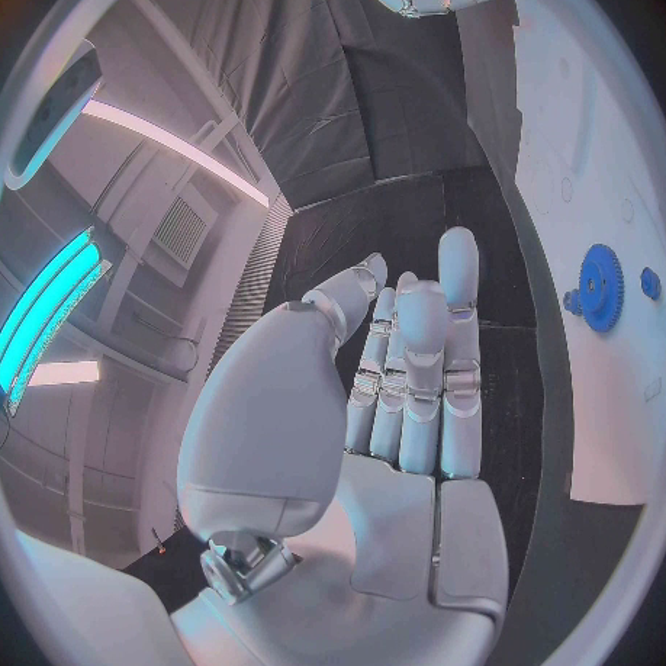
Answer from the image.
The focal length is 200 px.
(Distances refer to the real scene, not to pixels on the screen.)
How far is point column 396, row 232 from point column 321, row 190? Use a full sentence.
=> Measured point to point, point column 396, row 232 and point column 321, row 190 are 591 mm apart.
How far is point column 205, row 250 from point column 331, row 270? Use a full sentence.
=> Measured point to point, point column 205, row 250 and point column 331, row 270 are 1330 mm apart.
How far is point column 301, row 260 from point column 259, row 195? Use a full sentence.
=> Measured point to point, point column 301, row 260 and point column 259, row 195 are 924 mm apart.
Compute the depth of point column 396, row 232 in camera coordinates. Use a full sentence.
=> Point column 396, row 232 appears at a camera distance of 860 mm.
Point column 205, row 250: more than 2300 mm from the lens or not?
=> Nope
